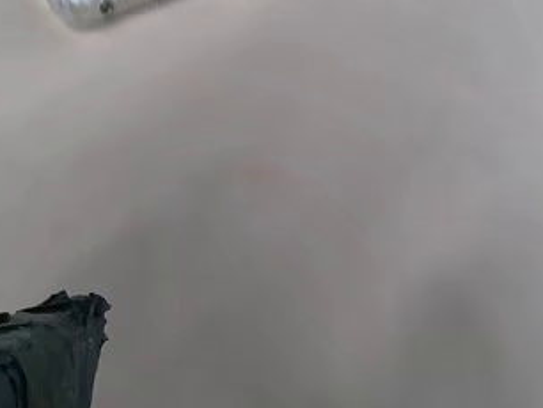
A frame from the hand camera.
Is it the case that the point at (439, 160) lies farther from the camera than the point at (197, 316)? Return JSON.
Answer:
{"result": true}
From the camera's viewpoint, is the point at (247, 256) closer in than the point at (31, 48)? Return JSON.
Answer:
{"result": true}
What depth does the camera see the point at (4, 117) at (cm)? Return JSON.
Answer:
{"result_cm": 17}
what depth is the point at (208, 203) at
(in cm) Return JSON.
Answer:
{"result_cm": 15}
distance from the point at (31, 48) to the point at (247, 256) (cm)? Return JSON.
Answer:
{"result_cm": 9}
